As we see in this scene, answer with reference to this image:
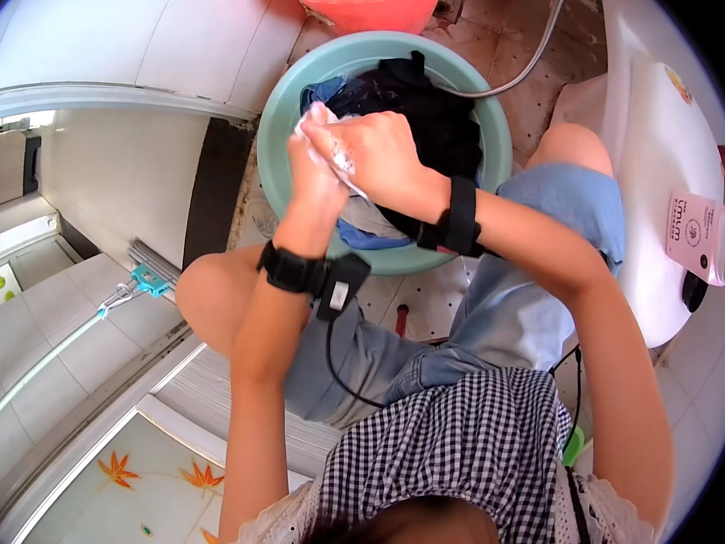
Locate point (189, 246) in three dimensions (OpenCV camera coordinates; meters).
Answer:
(-0.547, -0.085, 0.763)

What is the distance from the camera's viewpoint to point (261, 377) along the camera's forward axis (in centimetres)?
24.5

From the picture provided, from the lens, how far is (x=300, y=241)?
236 millimetres

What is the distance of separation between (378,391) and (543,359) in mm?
239

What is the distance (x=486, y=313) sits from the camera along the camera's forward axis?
1.143 ft

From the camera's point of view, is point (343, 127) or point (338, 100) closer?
point (343, 127)

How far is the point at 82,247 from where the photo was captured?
2.832 ft

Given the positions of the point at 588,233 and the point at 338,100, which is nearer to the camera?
the point at 588,233

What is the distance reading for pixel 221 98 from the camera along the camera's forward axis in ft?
1.408

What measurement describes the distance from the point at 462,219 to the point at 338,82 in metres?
0.465

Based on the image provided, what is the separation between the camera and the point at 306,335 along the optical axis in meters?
0.325

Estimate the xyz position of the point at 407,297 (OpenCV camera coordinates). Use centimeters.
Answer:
(12.0, 6.6, 73.6)

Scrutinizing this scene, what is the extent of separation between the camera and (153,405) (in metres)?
0.453

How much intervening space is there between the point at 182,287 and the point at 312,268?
180 mm

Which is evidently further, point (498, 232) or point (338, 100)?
point (338, 100)

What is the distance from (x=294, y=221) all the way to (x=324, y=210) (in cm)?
2.8

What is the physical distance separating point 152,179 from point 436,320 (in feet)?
3.334

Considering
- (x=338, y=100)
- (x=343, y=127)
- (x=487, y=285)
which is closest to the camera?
(x=343, y=127)

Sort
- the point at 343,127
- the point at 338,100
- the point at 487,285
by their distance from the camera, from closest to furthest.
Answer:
the point at 343,127, the point at 487,285, the point at 338,100

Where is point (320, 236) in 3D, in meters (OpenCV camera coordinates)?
(-0.037, -0.032, 0.245)

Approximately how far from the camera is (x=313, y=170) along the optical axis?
220mm

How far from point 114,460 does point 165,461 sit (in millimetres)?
124

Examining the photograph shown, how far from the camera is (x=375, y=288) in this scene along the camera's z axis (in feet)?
2.446
